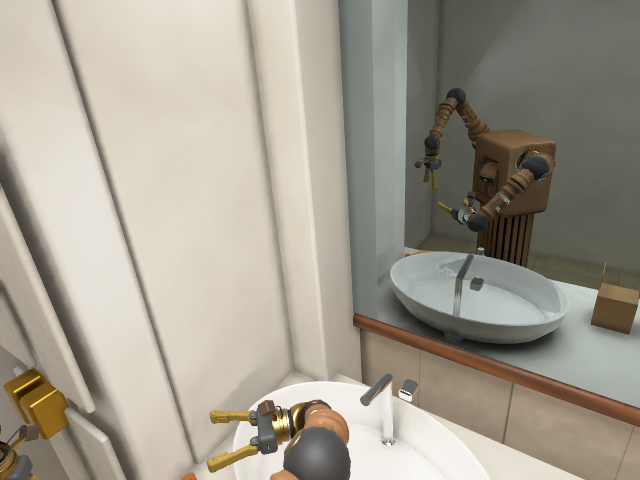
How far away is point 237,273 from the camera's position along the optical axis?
1168mm

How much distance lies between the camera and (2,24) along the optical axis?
2.121ft

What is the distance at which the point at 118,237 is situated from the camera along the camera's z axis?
87.0cm

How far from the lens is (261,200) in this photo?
3.900 ft

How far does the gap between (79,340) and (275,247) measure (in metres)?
0.565

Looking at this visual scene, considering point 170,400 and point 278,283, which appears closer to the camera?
point 170,400

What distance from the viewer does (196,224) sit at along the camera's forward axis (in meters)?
1.017

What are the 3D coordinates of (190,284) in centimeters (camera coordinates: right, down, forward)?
(-31.3, 10.7, 103.8)

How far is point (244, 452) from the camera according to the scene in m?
0.828

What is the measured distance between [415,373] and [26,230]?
124.2 cm

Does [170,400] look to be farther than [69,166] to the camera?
Yes

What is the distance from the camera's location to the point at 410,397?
1.054 meters

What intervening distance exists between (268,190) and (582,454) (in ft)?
3.939

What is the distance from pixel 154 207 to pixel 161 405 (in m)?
0.495

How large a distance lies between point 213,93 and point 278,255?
1.678 ft

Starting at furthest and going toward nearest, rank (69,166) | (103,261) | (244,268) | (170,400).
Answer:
(244,268)
(170,400)
(103,261)
(69,166)

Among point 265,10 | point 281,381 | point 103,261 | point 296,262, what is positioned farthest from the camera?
point 281,381

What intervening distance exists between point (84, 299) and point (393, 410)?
851mm

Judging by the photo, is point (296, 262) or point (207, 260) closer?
point (207, 260)

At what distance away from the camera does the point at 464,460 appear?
105.7cm

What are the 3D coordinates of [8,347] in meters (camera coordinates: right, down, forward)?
(-0.824, 0.284, 1.138)

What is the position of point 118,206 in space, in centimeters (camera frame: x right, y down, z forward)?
(-40.2, -6.7, 85.8)

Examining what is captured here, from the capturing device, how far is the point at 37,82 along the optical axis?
699mm
